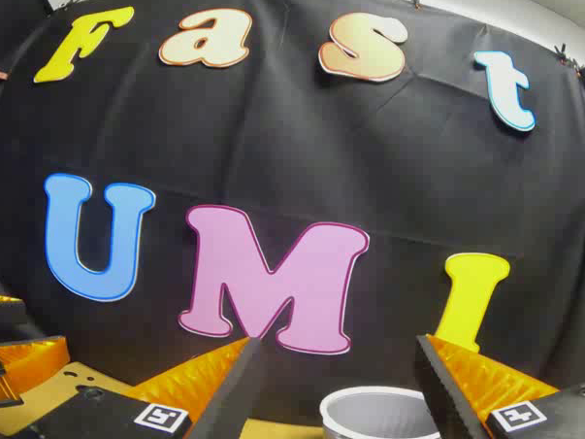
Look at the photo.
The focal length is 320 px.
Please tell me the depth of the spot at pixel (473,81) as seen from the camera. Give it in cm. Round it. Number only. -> 52
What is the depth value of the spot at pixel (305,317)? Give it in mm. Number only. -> 487
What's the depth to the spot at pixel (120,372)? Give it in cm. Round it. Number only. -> 52
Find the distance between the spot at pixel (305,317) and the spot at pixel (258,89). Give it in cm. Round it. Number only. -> 45
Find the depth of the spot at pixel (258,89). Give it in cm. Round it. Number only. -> 51
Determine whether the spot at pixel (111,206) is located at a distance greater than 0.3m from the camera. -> yes
